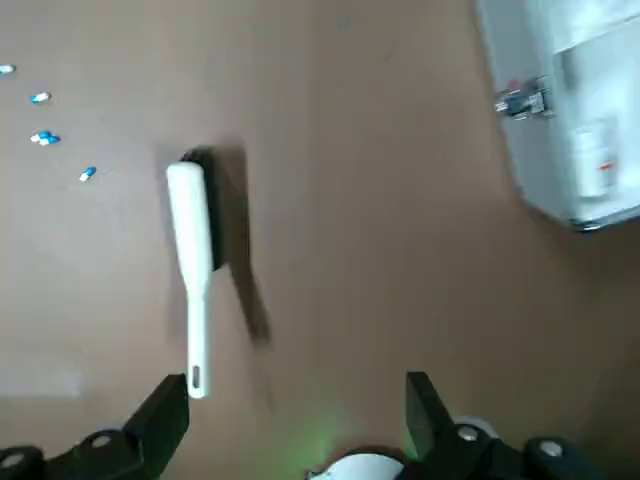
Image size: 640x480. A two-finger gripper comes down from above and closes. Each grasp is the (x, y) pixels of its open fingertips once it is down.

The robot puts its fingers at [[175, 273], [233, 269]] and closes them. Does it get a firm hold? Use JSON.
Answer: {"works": true}

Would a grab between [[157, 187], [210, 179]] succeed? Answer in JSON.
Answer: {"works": false, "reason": "off_balance"}

